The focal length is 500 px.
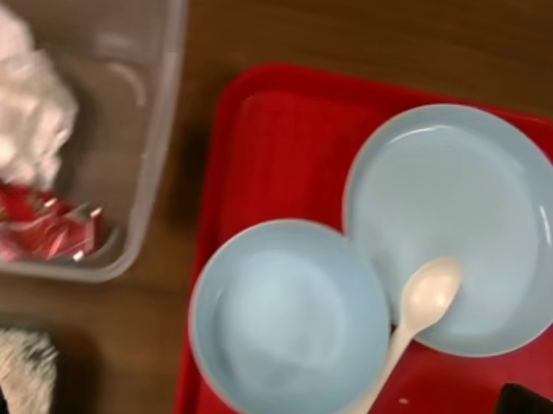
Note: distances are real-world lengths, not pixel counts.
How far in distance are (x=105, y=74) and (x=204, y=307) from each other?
18.1 cm

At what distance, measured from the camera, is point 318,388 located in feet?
1.044

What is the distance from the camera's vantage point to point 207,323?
305 millimetres

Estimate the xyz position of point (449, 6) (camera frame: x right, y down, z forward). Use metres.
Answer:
(0.146, -0.170, 0.439)

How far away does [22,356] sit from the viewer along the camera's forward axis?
29.2 cm

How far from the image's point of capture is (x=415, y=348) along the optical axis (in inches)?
13.83

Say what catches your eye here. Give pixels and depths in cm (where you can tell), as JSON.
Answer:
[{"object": "clear tub", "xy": [154, 46]}, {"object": "bowls", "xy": [288, 320], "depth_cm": 33.0}]

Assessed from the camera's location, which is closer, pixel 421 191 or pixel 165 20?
pixel 165 20

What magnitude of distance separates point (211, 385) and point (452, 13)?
14.20 inches

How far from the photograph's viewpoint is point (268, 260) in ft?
1.091

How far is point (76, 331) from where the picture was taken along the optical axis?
30.6cm

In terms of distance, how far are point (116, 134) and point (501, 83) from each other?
31.5 cm

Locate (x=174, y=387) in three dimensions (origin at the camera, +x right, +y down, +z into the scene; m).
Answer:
(-0.065, 0.115, 0.310)

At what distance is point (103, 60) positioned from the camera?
0.356 metres

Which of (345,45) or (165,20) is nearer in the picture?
(165,20)

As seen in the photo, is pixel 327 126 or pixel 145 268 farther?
pixel 327 126

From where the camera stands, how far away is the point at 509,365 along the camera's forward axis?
36.4cm

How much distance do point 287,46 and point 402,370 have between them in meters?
0.255
